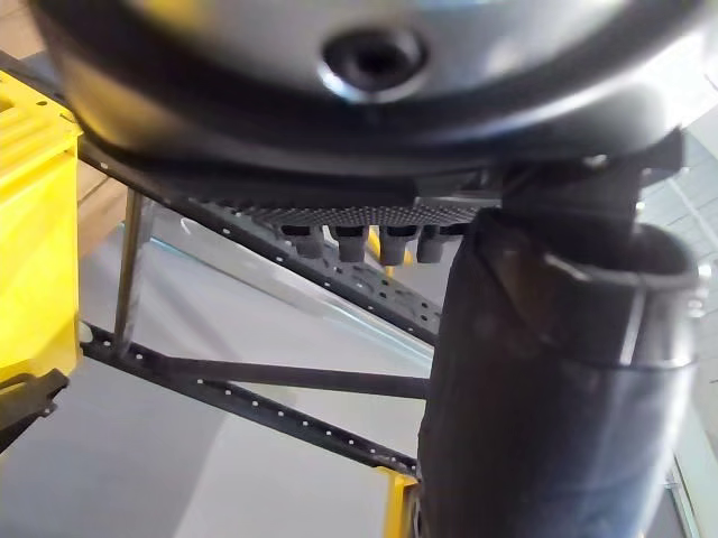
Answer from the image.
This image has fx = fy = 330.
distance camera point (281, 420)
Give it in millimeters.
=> 676 millimeters
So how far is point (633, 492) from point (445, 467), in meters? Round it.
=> 0.03 meters
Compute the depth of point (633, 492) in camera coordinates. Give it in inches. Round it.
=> 2 inches
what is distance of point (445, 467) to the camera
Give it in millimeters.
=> 75 millimeters
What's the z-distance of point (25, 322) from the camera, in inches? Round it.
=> 13 inches
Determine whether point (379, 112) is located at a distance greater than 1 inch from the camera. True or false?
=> True
